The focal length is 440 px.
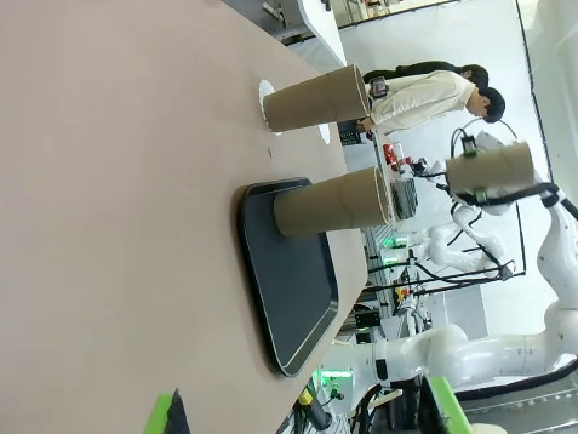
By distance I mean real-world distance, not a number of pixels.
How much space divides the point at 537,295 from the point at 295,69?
323.8 cm

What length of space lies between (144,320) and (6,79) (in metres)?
0.212

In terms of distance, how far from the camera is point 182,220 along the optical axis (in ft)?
1.382

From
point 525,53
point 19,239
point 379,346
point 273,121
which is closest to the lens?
point 19,239

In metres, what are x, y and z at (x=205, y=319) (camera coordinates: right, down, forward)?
(-0.083, 0.100, 0.422)

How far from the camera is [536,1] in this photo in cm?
339.0

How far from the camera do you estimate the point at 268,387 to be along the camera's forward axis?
0.511 m

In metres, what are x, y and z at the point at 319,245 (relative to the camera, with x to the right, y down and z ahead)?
(0.057, 0.054, 0.828)

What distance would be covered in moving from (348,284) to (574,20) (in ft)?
11.862

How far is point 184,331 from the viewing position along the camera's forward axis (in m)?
0.384

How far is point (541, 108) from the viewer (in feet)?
11.732

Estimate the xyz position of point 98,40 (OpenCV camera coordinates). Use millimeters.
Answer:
(-167, -155, 340)

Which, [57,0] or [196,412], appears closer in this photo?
[57,0]

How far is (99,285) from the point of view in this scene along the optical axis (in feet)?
0.976

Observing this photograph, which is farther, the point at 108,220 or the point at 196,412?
the point at 196,412

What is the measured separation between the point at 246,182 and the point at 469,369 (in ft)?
2.333

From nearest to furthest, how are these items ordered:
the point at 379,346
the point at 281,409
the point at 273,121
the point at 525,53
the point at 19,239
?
1. the point at 19,239
2. the point at 281,409
3. the point at 273,121
4. the point at 379,346
5. the point at 525,53

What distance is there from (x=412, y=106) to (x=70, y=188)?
2.428 metres

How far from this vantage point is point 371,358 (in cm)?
102.4

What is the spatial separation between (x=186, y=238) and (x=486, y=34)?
11.768ft

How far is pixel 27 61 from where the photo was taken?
26.0cm

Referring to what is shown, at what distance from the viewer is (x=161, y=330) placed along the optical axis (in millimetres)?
352

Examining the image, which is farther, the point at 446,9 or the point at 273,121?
the point at 446,9
